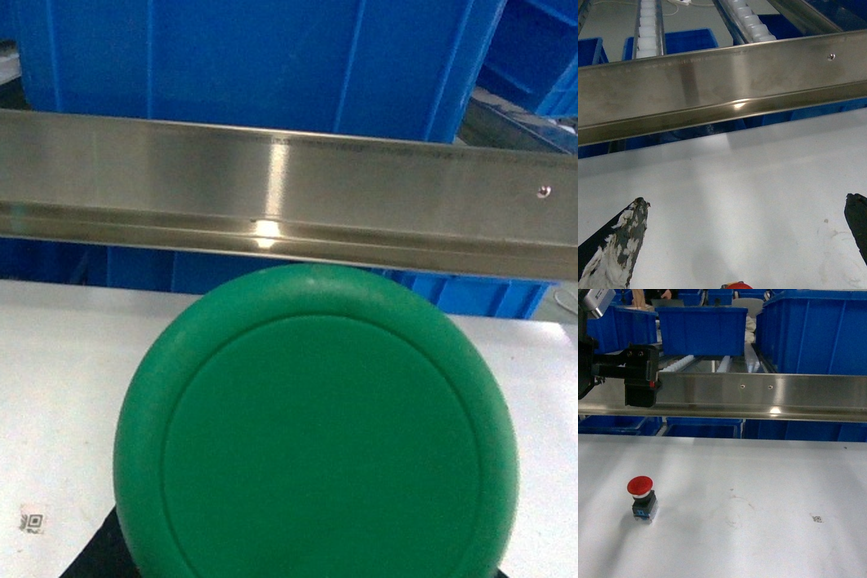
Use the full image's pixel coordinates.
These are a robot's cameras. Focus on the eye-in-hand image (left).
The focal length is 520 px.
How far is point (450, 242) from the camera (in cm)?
39.5
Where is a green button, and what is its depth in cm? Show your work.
Position in the image: (317, 446)
Opposite edges: (115, 442), (515, 442)
Size in pixels = 515 − 115 = 400 px
Actual size ≈ 5.1 cm
Depth = focal length × actual size ÷ size in pixels = 520 × 5.1 ÷ 400 = 6.6 cm
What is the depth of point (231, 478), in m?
0.07
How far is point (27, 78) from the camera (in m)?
0.36
